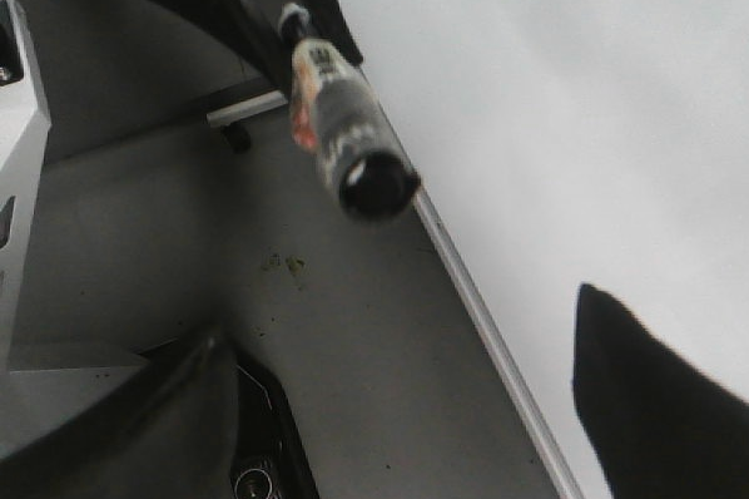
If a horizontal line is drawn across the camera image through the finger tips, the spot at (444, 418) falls below it.
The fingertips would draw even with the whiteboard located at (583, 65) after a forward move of 29 cm.
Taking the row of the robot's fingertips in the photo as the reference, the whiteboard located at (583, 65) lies above it.
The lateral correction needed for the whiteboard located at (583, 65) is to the right.
